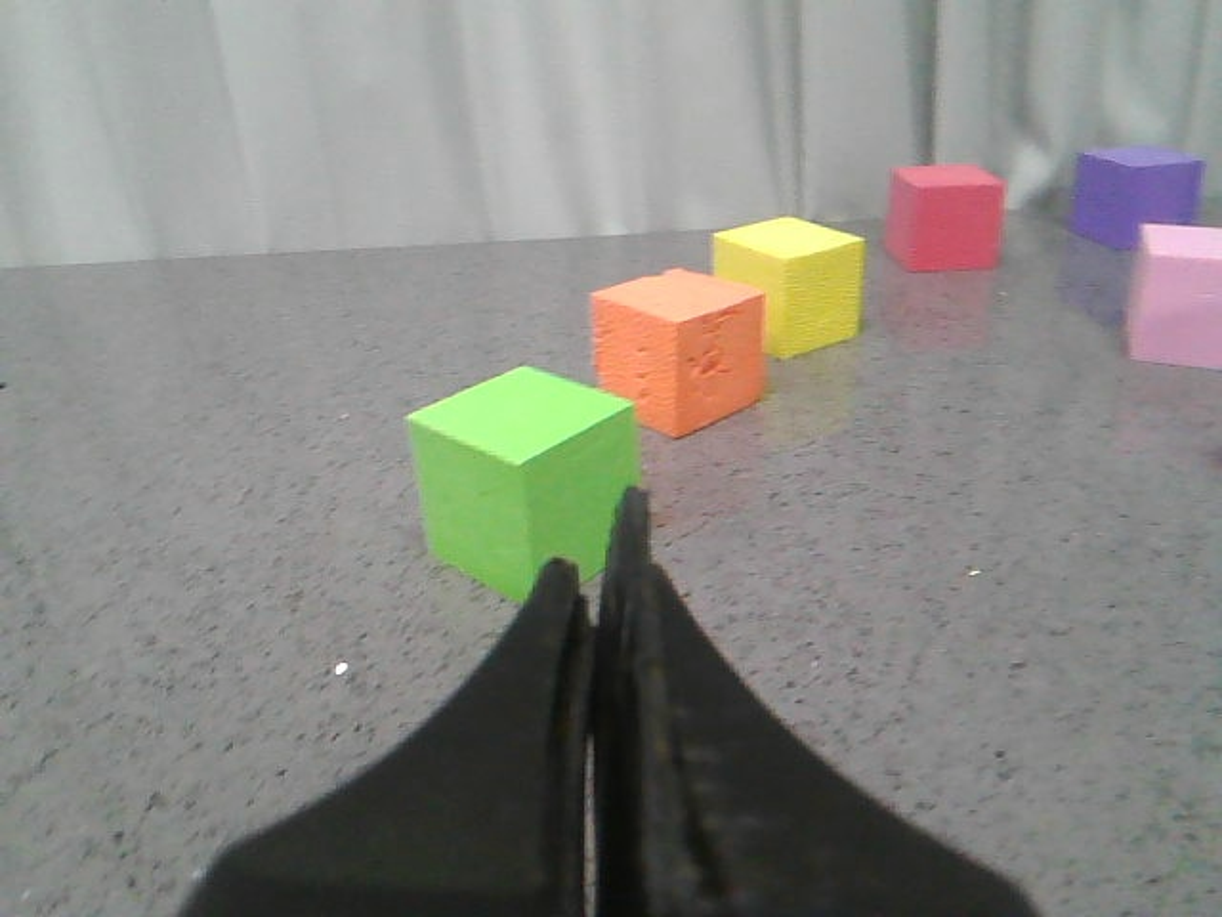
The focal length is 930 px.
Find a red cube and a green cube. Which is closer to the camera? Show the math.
Red cube: at (948, 209), depth ≈ 63.2 cm
Green cube: at (527, 457), depth ≈ 30.5 cm
Compare the depths: 30.5 < 63.2
Closer: green cube
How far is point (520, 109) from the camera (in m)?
0.72
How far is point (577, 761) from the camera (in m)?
0.09
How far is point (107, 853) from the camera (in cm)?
24.6
